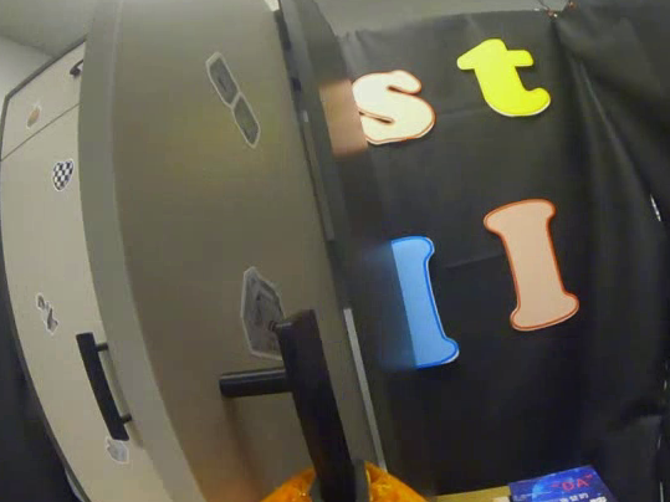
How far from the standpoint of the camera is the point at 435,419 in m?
0.80

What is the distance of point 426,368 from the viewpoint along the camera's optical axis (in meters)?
0.81

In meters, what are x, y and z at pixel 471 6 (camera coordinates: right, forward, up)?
(0.378, 0.903, 0.821)

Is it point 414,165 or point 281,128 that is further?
point 414,165

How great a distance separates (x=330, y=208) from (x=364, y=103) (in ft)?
2.13

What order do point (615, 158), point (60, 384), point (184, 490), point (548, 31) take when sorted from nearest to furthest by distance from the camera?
point (184, 490) < point (60, 384) < point (615, 158) < point (548, 31)

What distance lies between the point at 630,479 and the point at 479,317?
0.67 meters

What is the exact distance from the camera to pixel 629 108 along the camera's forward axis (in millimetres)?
647

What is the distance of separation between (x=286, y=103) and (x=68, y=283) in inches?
14.02

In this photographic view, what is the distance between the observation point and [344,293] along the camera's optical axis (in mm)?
326

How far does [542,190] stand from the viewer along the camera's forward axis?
82.0 cm

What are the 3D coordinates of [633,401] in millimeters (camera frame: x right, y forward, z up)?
(712, 686, -379)

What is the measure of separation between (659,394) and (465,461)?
0.52m

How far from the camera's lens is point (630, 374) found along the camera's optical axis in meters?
0.70

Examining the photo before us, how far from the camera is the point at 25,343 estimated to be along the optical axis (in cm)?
44.4

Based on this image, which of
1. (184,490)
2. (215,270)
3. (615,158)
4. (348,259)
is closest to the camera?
(184,490)

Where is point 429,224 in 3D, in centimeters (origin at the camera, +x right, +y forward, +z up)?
(20.1, 83.5, 6.8)

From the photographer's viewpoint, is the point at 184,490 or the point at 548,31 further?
the point at 548,31

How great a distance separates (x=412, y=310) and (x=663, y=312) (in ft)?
1.96

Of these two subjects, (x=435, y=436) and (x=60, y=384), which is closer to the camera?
(x=60, y=384)

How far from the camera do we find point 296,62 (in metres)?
0.34

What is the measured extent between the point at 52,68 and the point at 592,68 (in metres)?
1.12

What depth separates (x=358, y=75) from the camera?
90.0cm
